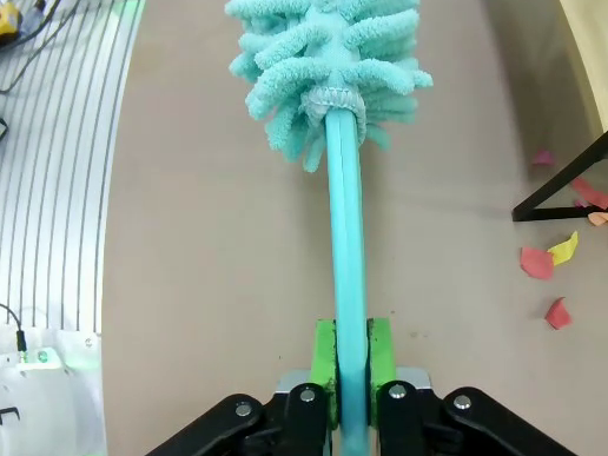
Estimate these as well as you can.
How far back from the lens is the handle at (347, 244), in metres? Roughly is fine. Format: JSON
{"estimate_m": 0.13}
does pixel (352, 382) exceed 0.054 m in distance from the camera
Format: JSON
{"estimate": true}
For my depth test, please say which of pixel (105, 173) and pixel (555, 34) is the farther object. Format: JSON
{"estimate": "pixel (105, 173)"}
Tell me how far into the scene pixel (235, 298) sits, measured from the camera. (Unit: metres) Roughly is fine. Format: JSON
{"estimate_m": 0.37}
Let me check the distance from the handle at (347, 244) to pixel (352, 382). (Unit: metres) Roughly is fine. Format: JSON
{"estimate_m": 0.04}
